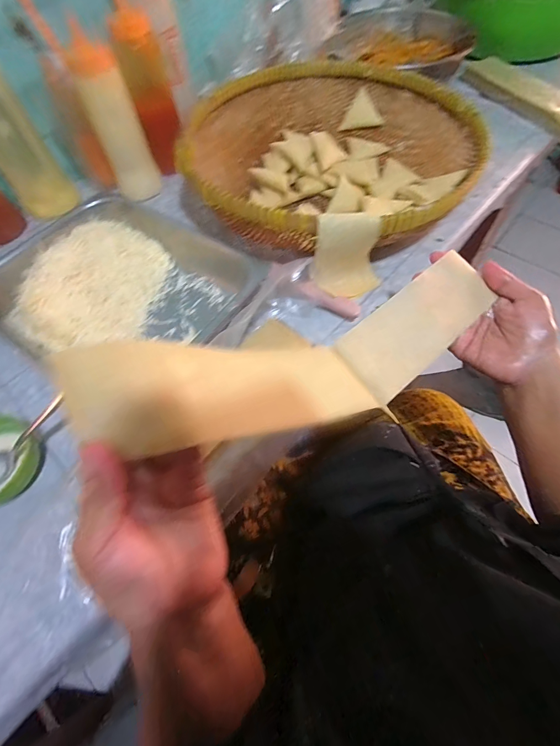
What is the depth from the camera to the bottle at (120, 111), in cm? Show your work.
Edges: (74, 22), (146, 200)
Real span across the line of sight ≈ 30.4 cm
Apparent span = √((146 − 74)² + (200 − 22)²) = 192 px
Focal length ≈ 340 px
Distance from the camera = focal length × real span ÷ apparent span = 340 × 30.4 ÷ 192 = 53.8 cm
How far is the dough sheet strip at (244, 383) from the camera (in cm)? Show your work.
Edges: (64, 409), (496, 298)
Real span across the line of sight ≈ 34.1 cm
Apparent span = √((496 − 64)² + (409 − 298)²) = 446 px
Distance from the camera = focal length × real span ÷ apparent span = 340 × 34.1 ÷ 446 = 26.0 cm
